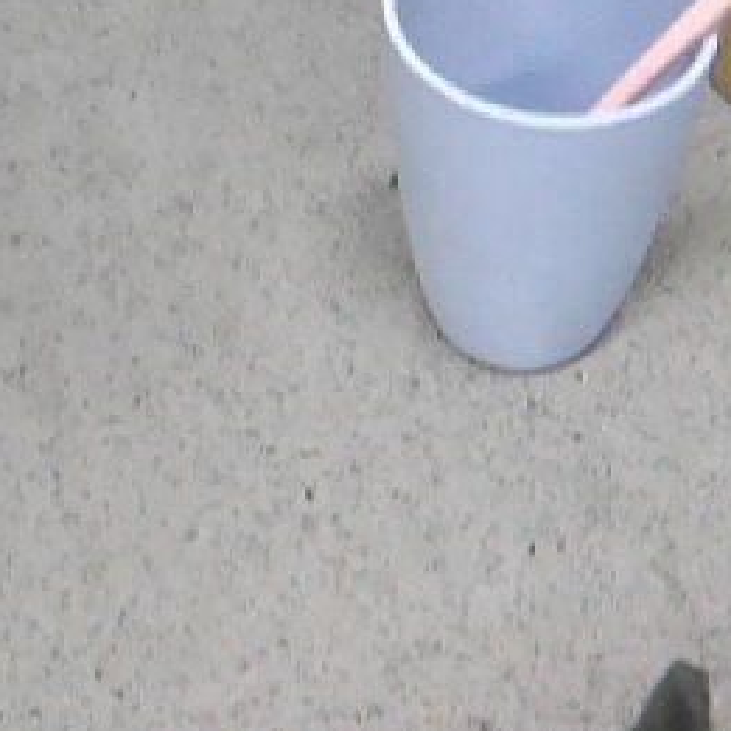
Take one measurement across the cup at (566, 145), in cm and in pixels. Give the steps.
Physical span ≈ 6.8 cm
Edges: (399, 145), (684, 145)
Apparent span = 684 - 399 = 285 px
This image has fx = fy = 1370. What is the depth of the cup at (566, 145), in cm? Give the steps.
Depth = focal length × physical span / apparent span = 1370 × 6.8 / 285 = 32.7 cm
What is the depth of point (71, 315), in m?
0.40
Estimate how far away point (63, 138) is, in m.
0.43
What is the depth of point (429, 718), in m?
0.34
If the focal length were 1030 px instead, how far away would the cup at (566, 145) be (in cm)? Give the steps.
Depth = focal length × physical span / apparent span = 1030 × 6.8 / 285 = 24.6 cm
